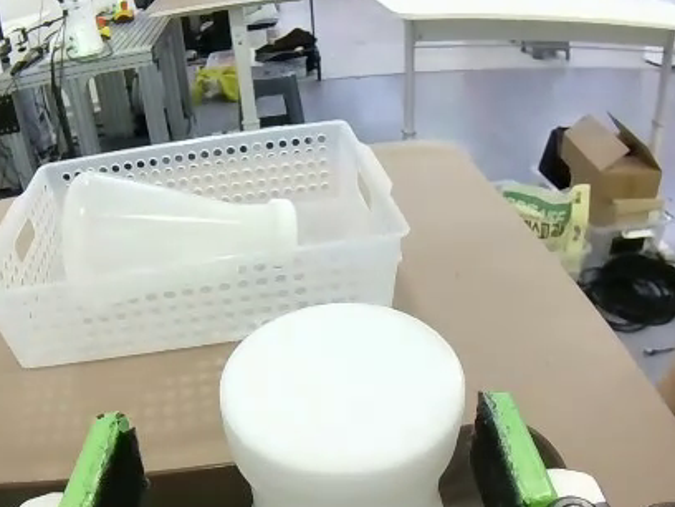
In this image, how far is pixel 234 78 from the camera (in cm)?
354.3

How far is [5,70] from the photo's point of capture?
1982 mm

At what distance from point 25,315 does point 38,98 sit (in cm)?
207.6

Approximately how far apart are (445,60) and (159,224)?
4.010 metres

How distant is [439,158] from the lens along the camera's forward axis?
636 mm

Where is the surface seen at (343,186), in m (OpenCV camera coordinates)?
(0.006, -0.061, 0.543)

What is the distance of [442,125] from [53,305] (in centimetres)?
284.1

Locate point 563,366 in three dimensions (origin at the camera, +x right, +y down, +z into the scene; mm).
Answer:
(147, 72, 364)

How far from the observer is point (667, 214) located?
6.910ft

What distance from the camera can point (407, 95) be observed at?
69.49 inches

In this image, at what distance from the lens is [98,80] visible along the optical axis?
247.0 centimetres

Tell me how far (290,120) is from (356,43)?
6.622ft

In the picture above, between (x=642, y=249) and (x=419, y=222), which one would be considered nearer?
(x=419, y=222)

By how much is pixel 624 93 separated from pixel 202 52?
9.250ft

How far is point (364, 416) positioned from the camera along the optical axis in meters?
0.105

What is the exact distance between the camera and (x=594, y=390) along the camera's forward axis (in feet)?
1.132

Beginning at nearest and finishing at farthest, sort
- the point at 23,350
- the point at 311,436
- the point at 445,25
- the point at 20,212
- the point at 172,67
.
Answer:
the point at 311,436 < the point at 23,350 < the point at 20,212 < the point at 445,25 < the point at 172,67

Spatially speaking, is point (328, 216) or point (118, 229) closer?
point (118, 229)

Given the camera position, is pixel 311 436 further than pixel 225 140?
No

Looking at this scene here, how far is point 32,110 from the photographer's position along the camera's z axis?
204.8 centimetres

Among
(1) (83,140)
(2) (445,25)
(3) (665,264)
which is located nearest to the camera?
(2) (445,25)

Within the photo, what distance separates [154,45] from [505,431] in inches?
81.43

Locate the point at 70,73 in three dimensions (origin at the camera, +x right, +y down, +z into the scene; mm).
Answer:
(-889, -615, 1819)
